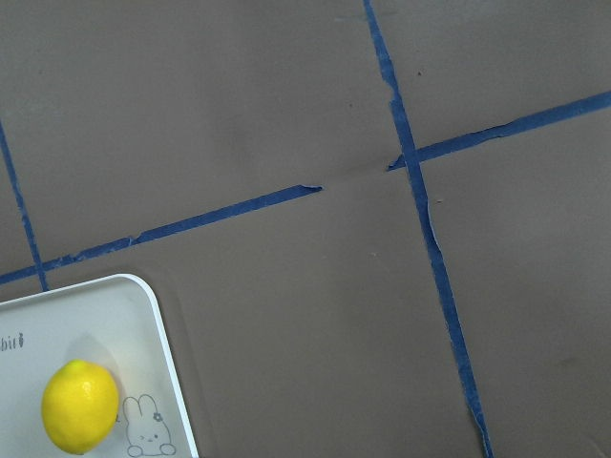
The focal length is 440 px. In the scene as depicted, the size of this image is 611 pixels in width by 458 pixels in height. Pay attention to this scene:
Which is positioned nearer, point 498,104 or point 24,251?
point 498,104

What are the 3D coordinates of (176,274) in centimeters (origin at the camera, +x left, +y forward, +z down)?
(12.2, 41.3, 4.4)

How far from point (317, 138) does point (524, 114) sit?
0.152m

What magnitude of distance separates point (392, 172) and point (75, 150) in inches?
12.28

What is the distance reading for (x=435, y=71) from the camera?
324 mm

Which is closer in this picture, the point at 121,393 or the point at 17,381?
the point at 121,393

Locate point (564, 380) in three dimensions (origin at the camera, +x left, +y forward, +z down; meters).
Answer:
(-0.186, 0.318, 0.110)

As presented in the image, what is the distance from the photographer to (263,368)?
0.394 meters

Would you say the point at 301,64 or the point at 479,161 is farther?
the point at 301,64

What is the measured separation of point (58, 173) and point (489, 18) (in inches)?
16.29

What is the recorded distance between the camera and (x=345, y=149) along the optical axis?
35.1 centimetres

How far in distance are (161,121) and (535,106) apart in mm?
306

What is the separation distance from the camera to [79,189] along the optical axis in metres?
0.440

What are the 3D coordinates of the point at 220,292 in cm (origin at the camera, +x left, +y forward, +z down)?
(7.9, 40.0, 5.9)

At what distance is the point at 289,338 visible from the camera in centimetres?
38.3

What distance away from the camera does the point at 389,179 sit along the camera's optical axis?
343 millimetres

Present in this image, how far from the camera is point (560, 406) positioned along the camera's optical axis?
0.320 meters

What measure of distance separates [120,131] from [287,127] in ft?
0.554

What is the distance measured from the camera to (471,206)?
326 millimetres

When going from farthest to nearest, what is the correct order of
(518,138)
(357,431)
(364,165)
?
(357,431), (364,165), (518,138)

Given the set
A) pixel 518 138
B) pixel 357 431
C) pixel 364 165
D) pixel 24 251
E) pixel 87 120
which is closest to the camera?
pixel 518 138

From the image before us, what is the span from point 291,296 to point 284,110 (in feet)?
0.513

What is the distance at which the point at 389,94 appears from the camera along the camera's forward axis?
1.102 feet
